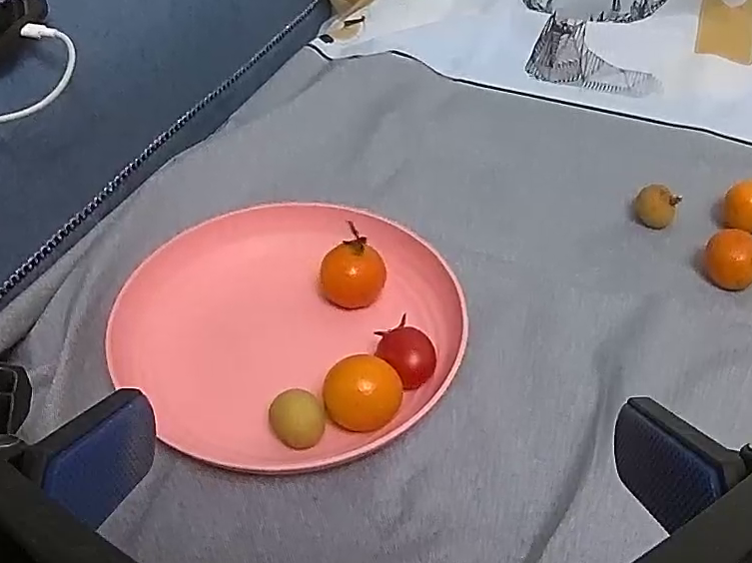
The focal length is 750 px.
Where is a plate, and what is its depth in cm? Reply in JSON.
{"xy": [224, 320], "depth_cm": 42.3}
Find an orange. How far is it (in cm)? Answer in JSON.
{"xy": [363, 392], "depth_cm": 35.2}
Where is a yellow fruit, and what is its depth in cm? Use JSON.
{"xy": [656, 203], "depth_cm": 48.3}
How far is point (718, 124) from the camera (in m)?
0.578
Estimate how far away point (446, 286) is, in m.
0.420
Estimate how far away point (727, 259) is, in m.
0.428
